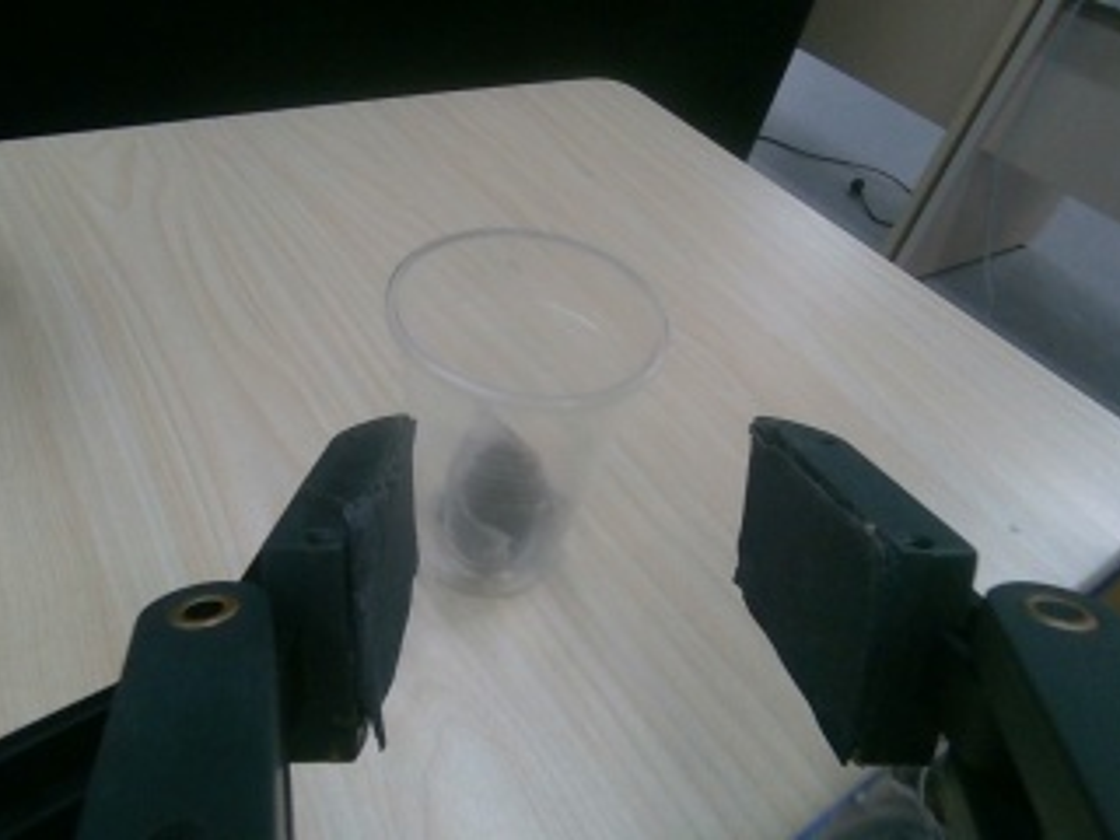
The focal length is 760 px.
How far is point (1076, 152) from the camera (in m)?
1.26
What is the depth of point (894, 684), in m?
0.07
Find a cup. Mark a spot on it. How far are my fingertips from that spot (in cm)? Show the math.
Where the fingertips would meet: at (570, 464), depth ~ 11.2 cm
Cup: at (523, 316), depth ~ 22.2 cm
Forward = object depth - fingertip depth = 22.2 - 11.2 = 11.0 cm
Right of the fingertips ~ -0.5 cm
Down from the fingertips ~ -3.6 cm
Straight-line distance = sqrt(forward**2 + right**2 + down**2) = sqrt(11.0**2 + (-0.5)**2 + (-3.6)**2) = 11.6 cm
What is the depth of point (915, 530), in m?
0.07
